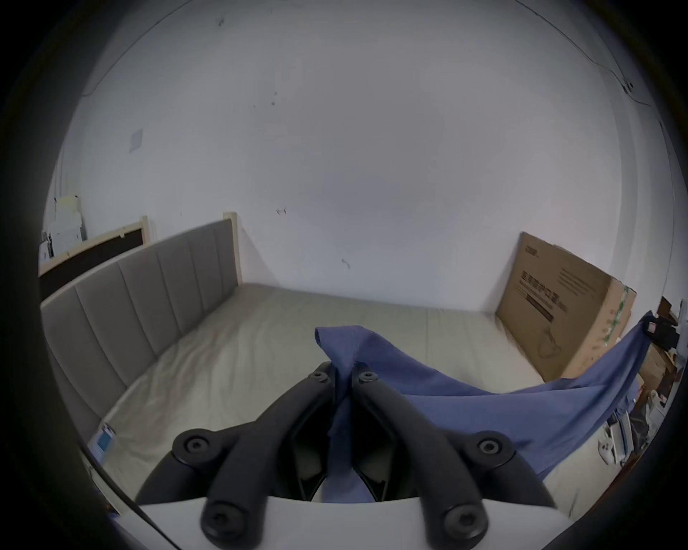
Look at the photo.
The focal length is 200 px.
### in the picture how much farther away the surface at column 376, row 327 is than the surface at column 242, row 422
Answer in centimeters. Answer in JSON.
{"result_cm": 43.7}

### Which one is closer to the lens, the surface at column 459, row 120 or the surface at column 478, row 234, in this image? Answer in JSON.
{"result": "surface at column 459, row 120"}

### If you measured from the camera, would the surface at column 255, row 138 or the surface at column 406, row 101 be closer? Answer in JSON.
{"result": "surface at column 406, row 101"}

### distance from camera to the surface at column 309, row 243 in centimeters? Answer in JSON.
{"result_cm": 97.3}

